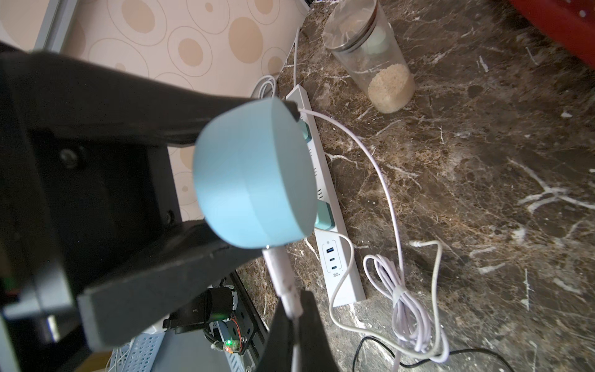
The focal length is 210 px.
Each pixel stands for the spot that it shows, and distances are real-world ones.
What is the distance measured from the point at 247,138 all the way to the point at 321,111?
16.99 inches

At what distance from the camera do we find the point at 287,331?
0.228 feet

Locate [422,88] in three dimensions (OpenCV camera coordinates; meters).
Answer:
(0.191, -0.136, 0.315)

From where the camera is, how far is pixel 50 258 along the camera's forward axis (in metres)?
0.06

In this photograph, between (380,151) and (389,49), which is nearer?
(389,49)

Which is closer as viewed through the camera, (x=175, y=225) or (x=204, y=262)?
(x=204, y=262)

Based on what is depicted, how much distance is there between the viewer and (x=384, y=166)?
1.067 ft

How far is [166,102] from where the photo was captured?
6.8 cm

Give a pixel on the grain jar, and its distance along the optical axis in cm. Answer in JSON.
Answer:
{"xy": [373, 61], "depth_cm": 25.6}

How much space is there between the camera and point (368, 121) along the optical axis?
0.36 m

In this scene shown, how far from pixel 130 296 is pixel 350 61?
28.3cm

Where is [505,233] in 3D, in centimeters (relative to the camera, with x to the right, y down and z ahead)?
(21.9, 4.8, 21.7)

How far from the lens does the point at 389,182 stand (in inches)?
12.36

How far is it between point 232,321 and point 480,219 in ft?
1.59

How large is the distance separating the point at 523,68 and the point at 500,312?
254 mm

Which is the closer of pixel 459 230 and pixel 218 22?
pixel 459 230

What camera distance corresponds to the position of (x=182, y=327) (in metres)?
0.38

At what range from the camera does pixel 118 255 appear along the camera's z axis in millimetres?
79
